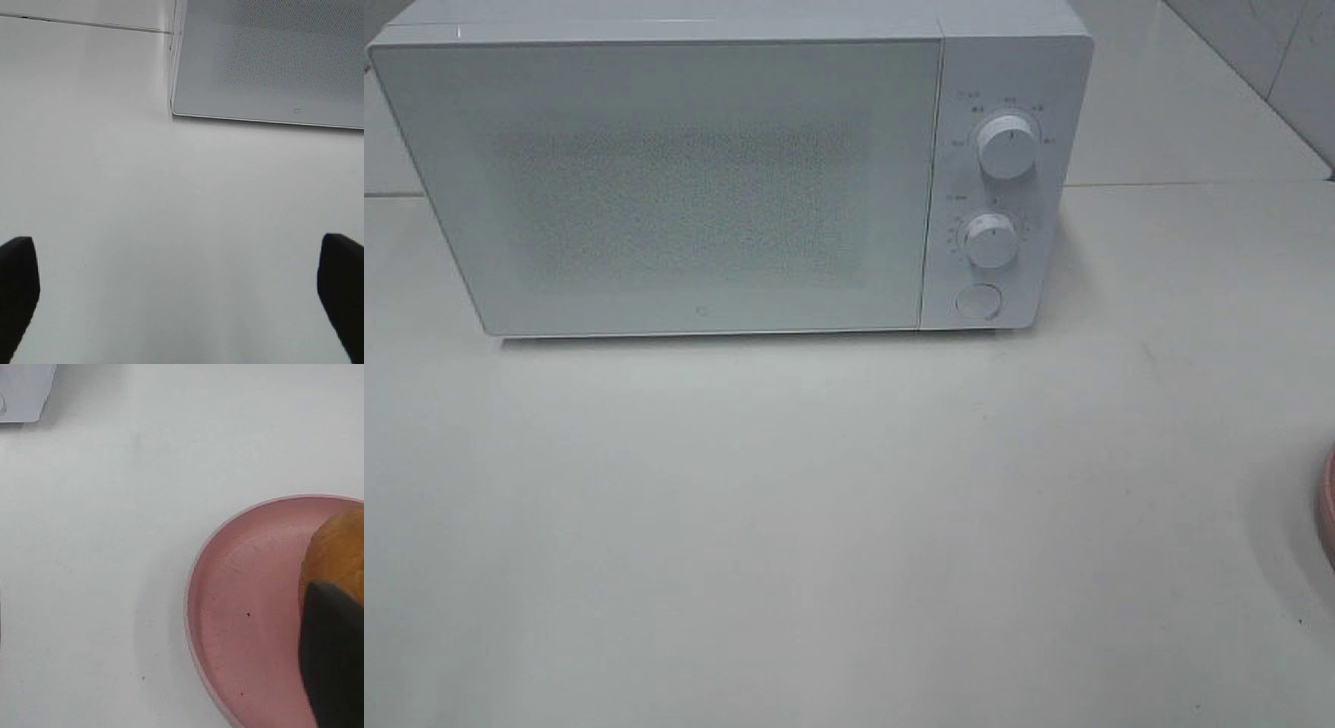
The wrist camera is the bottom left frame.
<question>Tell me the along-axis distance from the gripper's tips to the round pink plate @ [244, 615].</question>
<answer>approximately 22.6 cm</answer>
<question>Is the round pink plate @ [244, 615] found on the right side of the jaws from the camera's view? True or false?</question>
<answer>true</answer>
